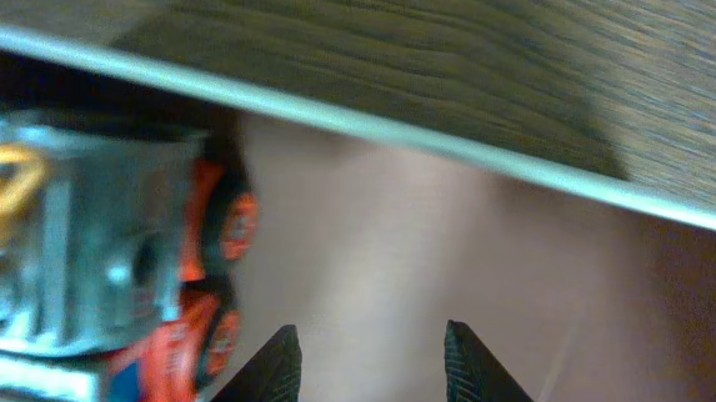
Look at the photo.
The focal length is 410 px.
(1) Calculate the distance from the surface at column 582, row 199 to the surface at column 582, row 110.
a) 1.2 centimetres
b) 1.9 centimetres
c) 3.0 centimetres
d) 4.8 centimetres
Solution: c) 3.0 centimetres
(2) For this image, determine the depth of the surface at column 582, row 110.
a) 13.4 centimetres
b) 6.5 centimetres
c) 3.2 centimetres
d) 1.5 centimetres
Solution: a) 13.4 centimetres
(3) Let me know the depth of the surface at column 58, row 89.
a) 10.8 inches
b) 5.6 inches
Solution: b) 5.6 inches
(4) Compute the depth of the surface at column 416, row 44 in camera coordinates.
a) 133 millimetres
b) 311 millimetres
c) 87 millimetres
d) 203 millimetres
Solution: a) 133 millimetres
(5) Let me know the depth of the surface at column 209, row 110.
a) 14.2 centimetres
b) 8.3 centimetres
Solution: a) 14.2 centimetres
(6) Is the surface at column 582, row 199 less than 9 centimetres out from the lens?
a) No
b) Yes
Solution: a) No
